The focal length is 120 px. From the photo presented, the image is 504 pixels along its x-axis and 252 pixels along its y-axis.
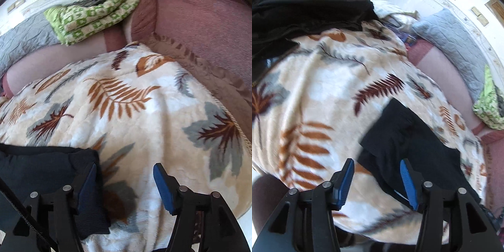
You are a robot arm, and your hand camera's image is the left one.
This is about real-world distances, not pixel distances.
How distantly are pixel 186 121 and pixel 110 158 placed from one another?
0.133 m

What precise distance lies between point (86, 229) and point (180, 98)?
0.255 meters

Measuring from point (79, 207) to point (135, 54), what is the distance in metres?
0.469

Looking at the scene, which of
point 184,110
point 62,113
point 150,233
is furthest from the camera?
point 62,113

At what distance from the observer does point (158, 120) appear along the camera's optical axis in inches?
7.34

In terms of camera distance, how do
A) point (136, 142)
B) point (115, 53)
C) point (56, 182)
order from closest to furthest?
point (56, 182) → point (136, 142) → point (115, 53)

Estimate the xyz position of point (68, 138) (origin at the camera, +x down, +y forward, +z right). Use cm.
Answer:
(2.0, 18.7, -9.9)

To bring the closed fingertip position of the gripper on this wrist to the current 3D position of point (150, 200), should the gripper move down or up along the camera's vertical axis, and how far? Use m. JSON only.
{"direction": "down", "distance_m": 0.040}

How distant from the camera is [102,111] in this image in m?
0.222

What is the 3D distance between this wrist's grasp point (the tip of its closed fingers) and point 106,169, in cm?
3.4

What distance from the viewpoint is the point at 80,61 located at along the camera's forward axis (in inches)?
18.64

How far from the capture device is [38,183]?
112mm

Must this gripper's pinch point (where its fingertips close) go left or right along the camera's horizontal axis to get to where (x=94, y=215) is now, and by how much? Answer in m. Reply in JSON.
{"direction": "left", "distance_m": 0.032}

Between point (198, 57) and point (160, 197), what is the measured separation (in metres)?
0.414

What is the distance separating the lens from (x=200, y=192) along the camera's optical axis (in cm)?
10.8

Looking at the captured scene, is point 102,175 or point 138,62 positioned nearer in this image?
point 102,175

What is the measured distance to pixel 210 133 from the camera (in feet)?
0.514

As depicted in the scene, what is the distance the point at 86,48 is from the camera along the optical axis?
471 mm

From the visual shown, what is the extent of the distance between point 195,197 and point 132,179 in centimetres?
8.6

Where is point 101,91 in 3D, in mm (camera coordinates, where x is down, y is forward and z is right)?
(-79, 257, -54)

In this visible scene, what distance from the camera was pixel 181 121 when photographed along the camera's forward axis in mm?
181

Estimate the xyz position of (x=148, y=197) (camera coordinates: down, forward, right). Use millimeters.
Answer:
(81, 117, 26)

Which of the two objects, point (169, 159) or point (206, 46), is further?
point (206, 46)

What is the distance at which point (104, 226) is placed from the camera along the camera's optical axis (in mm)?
92

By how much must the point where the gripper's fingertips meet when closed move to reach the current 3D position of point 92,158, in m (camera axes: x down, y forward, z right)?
(-0.004, 0.017, -0.043)

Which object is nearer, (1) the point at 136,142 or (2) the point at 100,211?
(2) the point at 100,211

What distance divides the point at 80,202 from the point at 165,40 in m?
0.597
